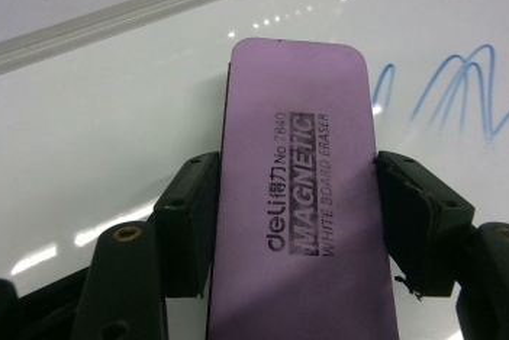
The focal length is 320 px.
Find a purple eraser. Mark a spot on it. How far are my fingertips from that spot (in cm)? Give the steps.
Where the fingertips would meet: at (295, 186), depth ≈ 11.4 cm
Purple eraser: at (303, 284), depth ≈ 7.9 cm
Forward = object depth − fingertip depth = 7.9 − 11.4 = -3.5 cm
Right of the fingertips ≈ -0.1 cm
Down from the fingertips ≈ 2.2 cm
Straight-line distance = √(forward² + right² + down²) = √((-3.5)² + (-0.1)² + 2.2²) = 4.1 cm
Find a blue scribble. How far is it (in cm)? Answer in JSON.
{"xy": [476, 66], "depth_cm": 15.5}
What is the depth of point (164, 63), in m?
0.15
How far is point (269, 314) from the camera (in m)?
0.07
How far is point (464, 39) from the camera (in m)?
0.16
